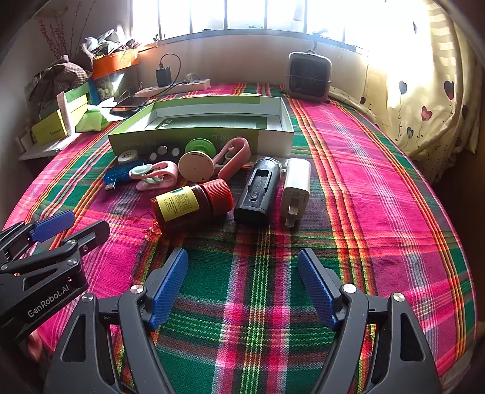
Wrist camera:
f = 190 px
Prompt: what depth is the white charger seen at (295, 197) at
[centimetres] A rough figure will do. Just the number.
Response: 13

Prompt: Tell me how long the red cap seen at (218, 190) is, end to end. [centimetres] A rough figure will do. Just the number.
Response: 3

Prompt: Tell me the distance between the camera and the red cap seen at (218, 190). [centimetres] A rough figure will do. Just the number.
Response: 13

